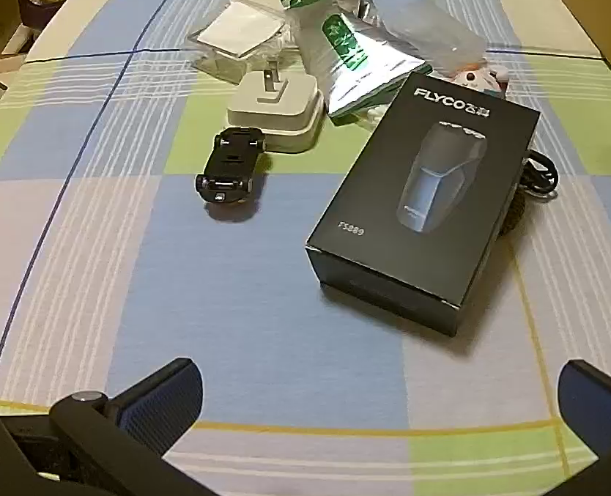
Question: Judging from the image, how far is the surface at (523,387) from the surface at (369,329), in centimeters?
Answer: 8.3 cm

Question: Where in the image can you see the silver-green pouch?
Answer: (349,49)

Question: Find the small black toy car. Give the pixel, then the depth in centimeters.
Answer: (231,171), 33.0 cm

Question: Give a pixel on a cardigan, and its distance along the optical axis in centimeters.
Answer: No cardigan in view, so I can't say.

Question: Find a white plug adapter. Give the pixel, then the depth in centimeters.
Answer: (275,109), 35.6 cm

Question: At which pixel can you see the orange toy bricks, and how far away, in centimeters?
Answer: I don't see any orange toy bricks in this image.

